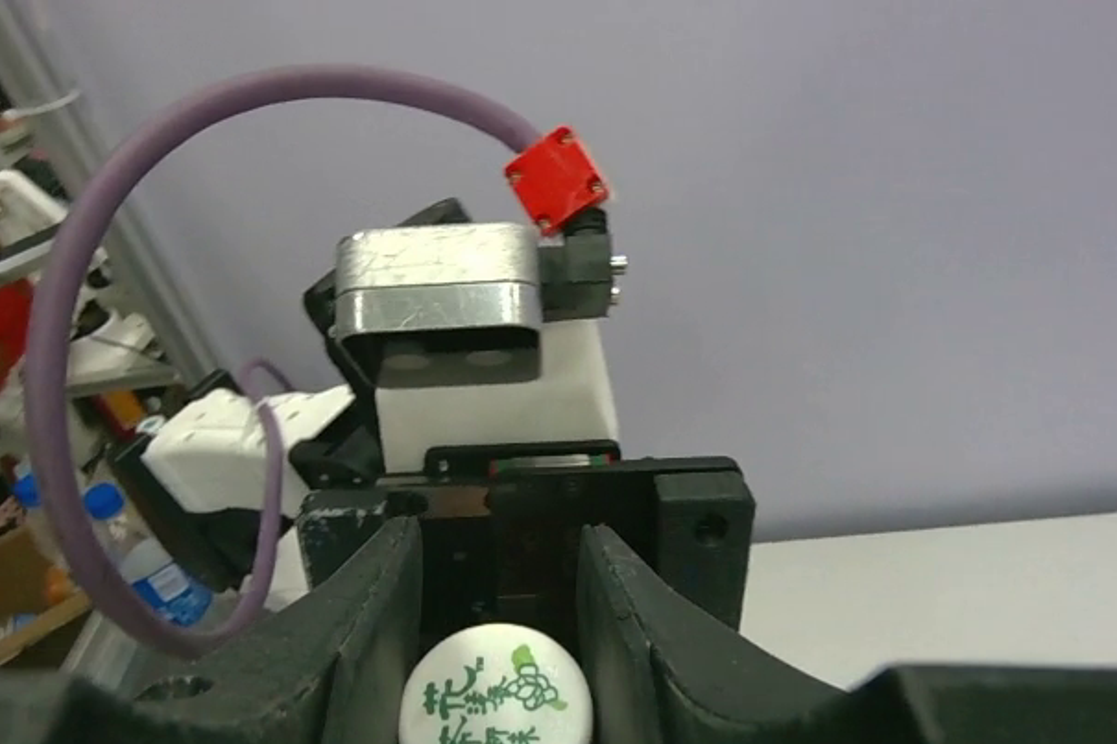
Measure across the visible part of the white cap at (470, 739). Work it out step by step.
Physical size ~ 2.6 cm
Edge pixels: (399, 739), (589, 739)
Apparent size = 589 - 399 = 190 px
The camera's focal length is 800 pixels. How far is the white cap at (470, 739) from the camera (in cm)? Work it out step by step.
Depth = focal length * physical size / apparent size = 800 * 2.6 / 190 = 10.9 cm
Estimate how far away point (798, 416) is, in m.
0.708
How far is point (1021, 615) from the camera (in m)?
0.679
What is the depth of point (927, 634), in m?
0.688
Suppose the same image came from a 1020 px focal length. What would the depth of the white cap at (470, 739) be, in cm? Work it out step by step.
Depth = focal length * physical size / apparent size = 1020 * 2.6 / 190 = 14.0 cm
